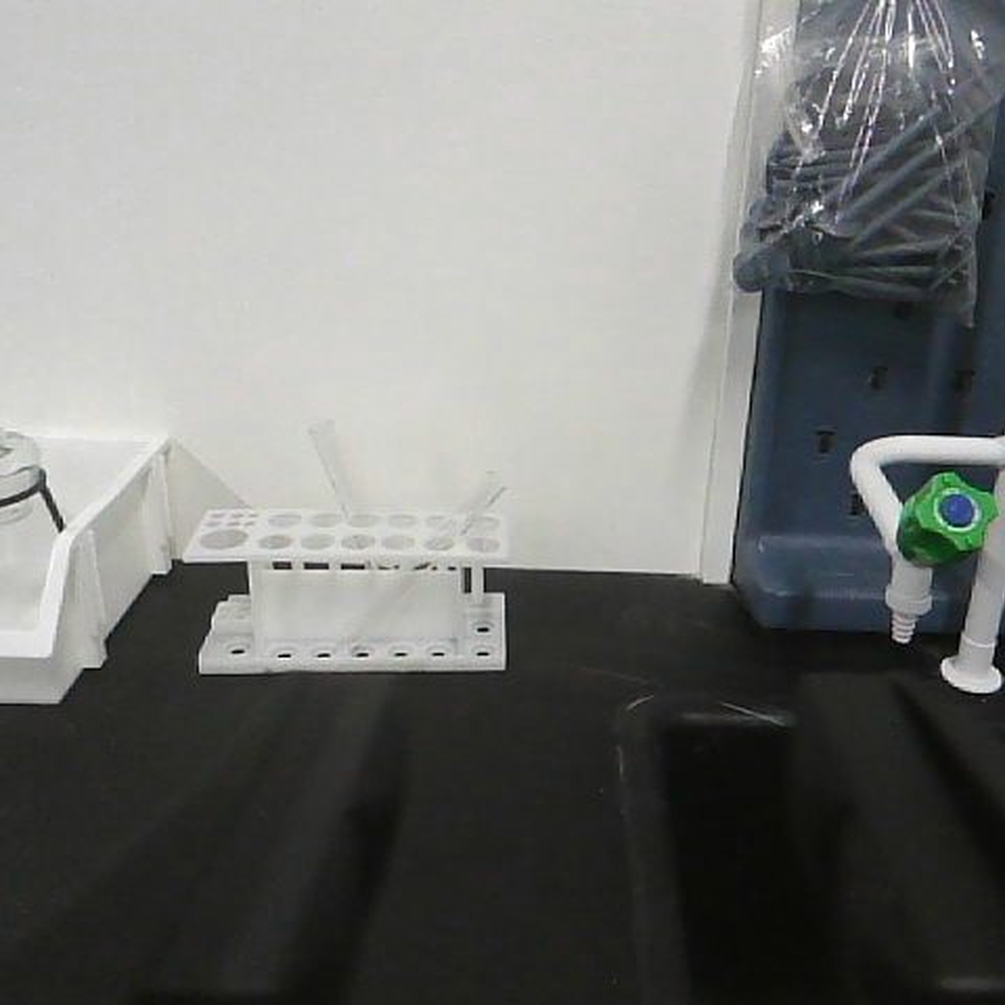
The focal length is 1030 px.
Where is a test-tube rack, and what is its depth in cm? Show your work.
Location: (373, 587)
Endpoints: (346, 516), (346, 671)
Span in pixels = 671 - 516 = 155 px
Real span: about 11.4 cm
Distance from the camera = focal length * real span / span in pixels = 1030 * 11.4 / 155 = 75.8 cm
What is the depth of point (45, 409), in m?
0.836
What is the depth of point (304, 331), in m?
0.819
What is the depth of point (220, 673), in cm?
75.1
